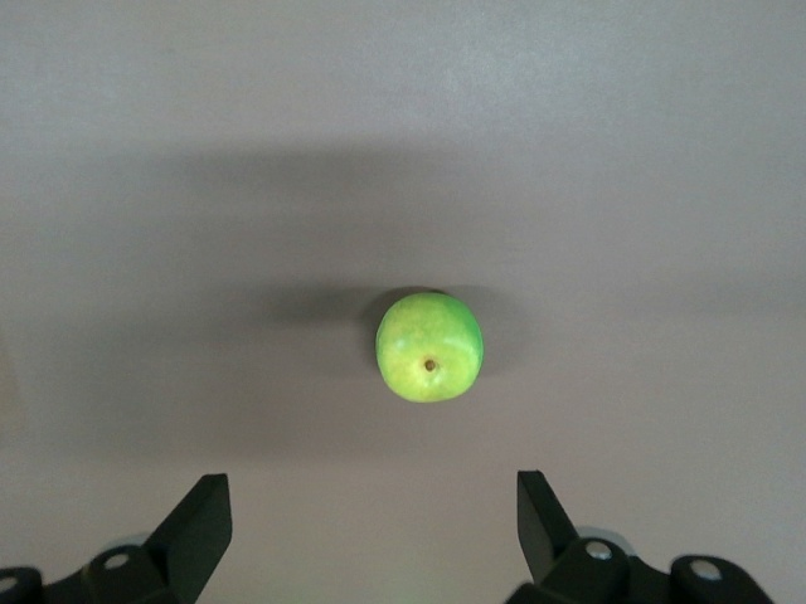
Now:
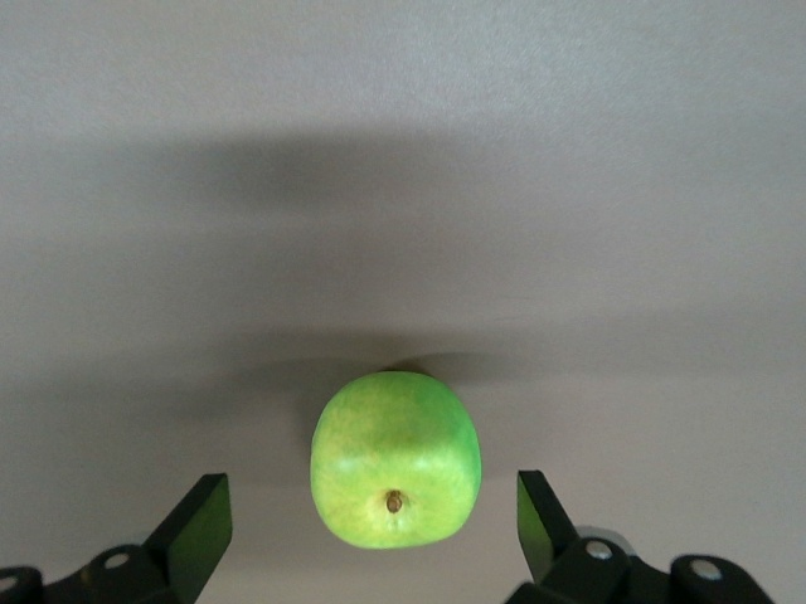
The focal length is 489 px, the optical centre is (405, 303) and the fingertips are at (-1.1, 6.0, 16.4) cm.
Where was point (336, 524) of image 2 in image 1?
[394, 378]
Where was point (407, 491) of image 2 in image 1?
[438, 357]
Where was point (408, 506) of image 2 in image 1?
[438, 368]
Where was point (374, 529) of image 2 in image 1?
[417, 382]
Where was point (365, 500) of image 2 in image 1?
[413, 361]
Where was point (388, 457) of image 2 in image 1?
[429, 334]
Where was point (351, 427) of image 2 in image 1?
[406, 318]
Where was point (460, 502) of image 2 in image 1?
[470, 366]
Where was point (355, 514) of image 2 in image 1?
[407, 370]
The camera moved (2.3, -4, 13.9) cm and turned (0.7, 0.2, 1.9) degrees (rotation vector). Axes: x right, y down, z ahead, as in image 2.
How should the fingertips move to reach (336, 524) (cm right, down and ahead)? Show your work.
Match in image 1: (394, 378)
Lens distortion: small
Corrected for the turn = (394, 378) rotated by (-0.7, -0.2, -1.9) degrees = (395, 384)
Shift in y = 384 − 524 = -140 px
Pixels from centre = 384 − 303 = 81 px
Depth = (focal length × move down − pixels from centre × move ahead) ÷ shift = (489 × (-4) − 81 × 13.9) ÷ (-140) = (-1956 − 1125.9) ÷ (-140) = -3081.9 ÷ (-140) = 22.0 cm
Right of the camera = (x − centre x) × depth ÷ focal length = (336 − 405) × 22.0 ÷ 489 = -3.1 cm
Down from the camera = (y − centre y) × depth ÷ focal length = (524 − 303) × 22.0 ÷ 489 = 9.9 cm
From the fingertips = (right, down, depth) − fingertips = (-3.1, 9.9, 22.0) − (-1.1, 6.0, 16.4) = (-2.0, 3.9, 5.6) cm
Between the fingers? no
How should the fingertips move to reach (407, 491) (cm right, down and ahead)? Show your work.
Match in image 1: (438, 357)
Lens distortion: small
Corrected for the turn = (438, 357) rotated by (-0.7, -0.2, -1.9) degrees = (438, 362)
Shift in y = 362 − 491 = -129 px
Pixels from centre = 362 − 303 = 59 px
Depth = (focal length × move down − pixels from centre × move ahead) ÷ shift = (489 × (-4) − 59 × 13.9) ÷ (-129) = (-1956 − 820.1) ÷ (-129) = -2776.1 ÷ (-129) = 21.5 cm
Right of the camera = (x − centre x) × depth ÷ focal length = (407 − 405) × 21.5 ÷ 489 = 0.1 cm
Down from the camera = (y − centre y) × depth ÷ focal length = (491 − 303) × 21.5 ÷ 489 = 8.3 cm
From the fingertips = (right, down, depth) − fingertips = (0.1, 8.3, 21.5) − (-1.1, 6.0, 16.4) = (1.2, 2.3, 5.1) cm
Between the fingers? no
